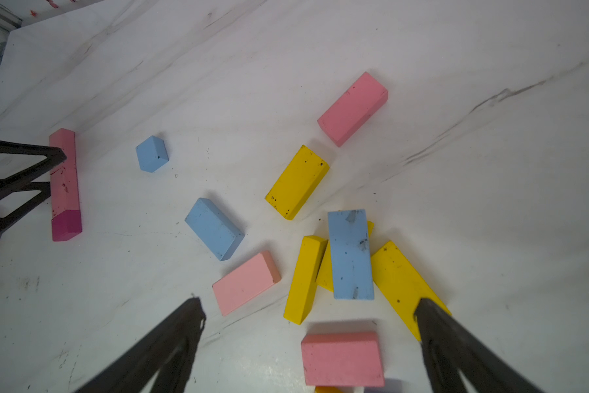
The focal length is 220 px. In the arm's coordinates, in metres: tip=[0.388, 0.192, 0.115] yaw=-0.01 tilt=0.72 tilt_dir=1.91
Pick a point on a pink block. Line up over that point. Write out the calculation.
Pink block: at (341, 357)
Where the gripper would land: (335, 283)
Offset right in the image ≈ 0.002 m
Offset up in the image ≈ -0.053 m
Image right, in the arm's axes = (cos(yaw), sin(yaw)) = (cos(-0.01), sin(-0.01)) = (1.000, -0.010)
Image up, in the arm's axes = (-sin(yaw), cos(yaw)) = (0.010, 1.000)
Move = offset right * image right + offset up * image up = 0.002 * (1.000, -0.010) + (-0.053) * (0.010, 1.000) = (0.001, -0.053) m
Goal = tip + move = (0.388, 0.192) + (0.001, -0.053) = (0.389, 0.139) m
Distance to move = sqrt(0.001^2 + (-0.053)^2) = 0.053 m
Lined up already (within 0.02 m)? 0.053 >= 0.02, so no
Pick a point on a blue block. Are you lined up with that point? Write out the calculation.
Blue block: at (350, 254)
Where the gripper would land: (335, 283)
Offset right in the image ≈ 0.012 m
Offset up in the image ≈ 0.019 m
Image right, in the arm's axes = (cos(yaw), sin(yaw)) = (cos(-0.01), sin(-0.01)) = (1.000, -0.010)
Image up, in the arm's axes = (-sin(yaw), cos(yaw)) = (0.010, 1.000)
Move = offset right * image right + offset up * image up = 0.012 * (1.000, -0.010) + 0.019 * (0.010, 1.000) = (0.012, 0.019) m
Goal = tip + move = (0.388, 0.192) + (0.012, 0.019) = (0.400, 0.211) m
Distance to move = sqrt(0.012^2 + 0.019^2) = 0.022 m
Lined up (within 0.02 m)? 0.022 >= 0.02, so no
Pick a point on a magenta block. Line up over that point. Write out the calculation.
Magenta block: at (66, 226)
Where the gripper would land: (335, 283)
Offset right in the image ≈ -0.344 m
Offset up in the image ≈ 0.040 m
Image right, in the arm's axes = (cos(yaw), sin(yaw)) = (cos(-0.01), sin(-0.01)) = (1.000, -0.010)
Image up, in the arm's axes = (-sin(yaw), cos(yaw)) = (0.010, 1.000)
Move = offset right * image right + offset up * image up = -0.344 * (1.000, -0.010) + 0.040 * (0.010, 1.000) = (-0.344, 0.043) m
Goal = tip + move = (0.388, 0.192) + (-0.344, 0.043) = (0.044, 0.235) m
Distance to move = sqrt((-0.344)^2 + 0.043^2) = 0.347 m
Lined up already (within 0.02 m)? 0.347 >= 0.02, so no
